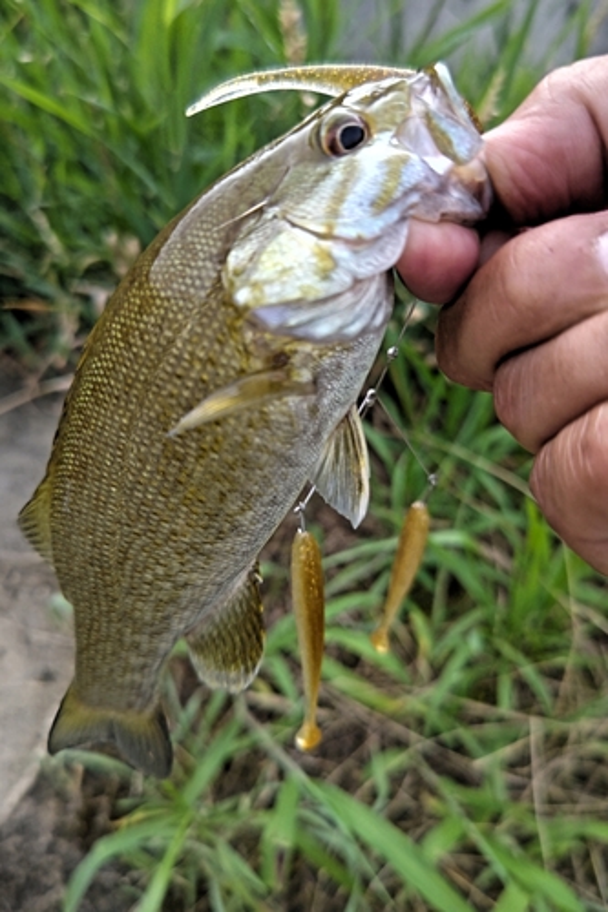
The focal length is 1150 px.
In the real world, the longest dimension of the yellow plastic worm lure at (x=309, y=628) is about 63 millimeters.
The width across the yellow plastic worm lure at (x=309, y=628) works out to 7 millimeters.
